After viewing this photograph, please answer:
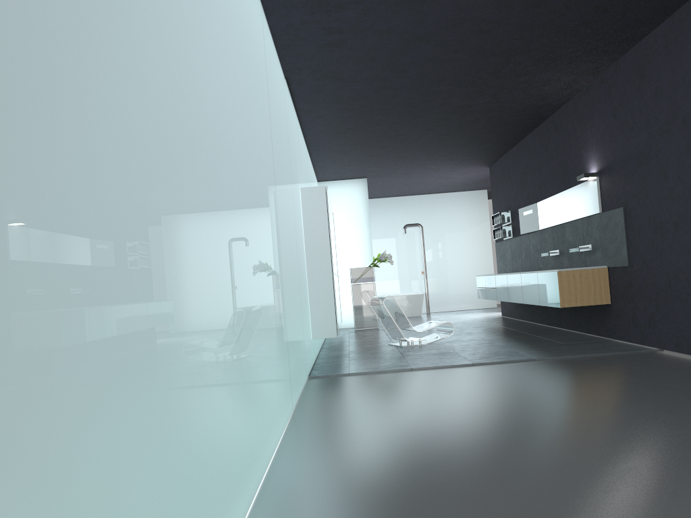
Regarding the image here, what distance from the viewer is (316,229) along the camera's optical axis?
28.6 ft

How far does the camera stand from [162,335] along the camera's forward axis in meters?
1.91

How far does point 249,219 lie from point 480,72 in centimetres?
531

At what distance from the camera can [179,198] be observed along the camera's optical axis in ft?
7.32

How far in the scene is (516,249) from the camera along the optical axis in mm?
13256

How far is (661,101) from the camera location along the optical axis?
6.93 m

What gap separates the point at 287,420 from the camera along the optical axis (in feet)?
16.5

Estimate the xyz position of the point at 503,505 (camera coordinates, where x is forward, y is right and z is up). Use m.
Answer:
(2.90, 0.77, -1.13)

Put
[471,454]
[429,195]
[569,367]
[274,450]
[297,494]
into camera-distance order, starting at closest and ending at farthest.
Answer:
1. [297,494]
2. [471,454]
3. [274,450]
4. [569,367]
5. [429,195]

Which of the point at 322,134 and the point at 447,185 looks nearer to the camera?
the point at 322,134

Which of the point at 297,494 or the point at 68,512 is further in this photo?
the point at 297,494

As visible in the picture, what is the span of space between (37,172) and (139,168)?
0.62 meters

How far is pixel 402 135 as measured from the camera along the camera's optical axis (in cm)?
1113

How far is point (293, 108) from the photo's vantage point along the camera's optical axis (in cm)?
878

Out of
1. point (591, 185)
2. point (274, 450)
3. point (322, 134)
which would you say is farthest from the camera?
point (322, 134)

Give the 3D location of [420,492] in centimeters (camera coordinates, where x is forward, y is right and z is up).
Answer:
(317, 39, -117)

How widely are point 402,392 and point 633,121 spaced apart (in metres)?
4.68

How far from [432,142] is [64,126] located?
36.2 feet

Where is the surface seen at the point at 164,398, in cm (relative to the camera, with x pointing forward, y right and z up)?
(188, -57, -40)

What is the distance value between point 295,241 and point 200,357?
498 centimetres

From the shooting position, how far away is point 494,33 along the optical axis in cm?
670

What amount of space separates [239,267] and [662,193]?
5769 millimetres

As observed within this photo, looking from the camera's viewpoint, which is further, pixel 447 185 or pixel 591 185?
pixel 447 185
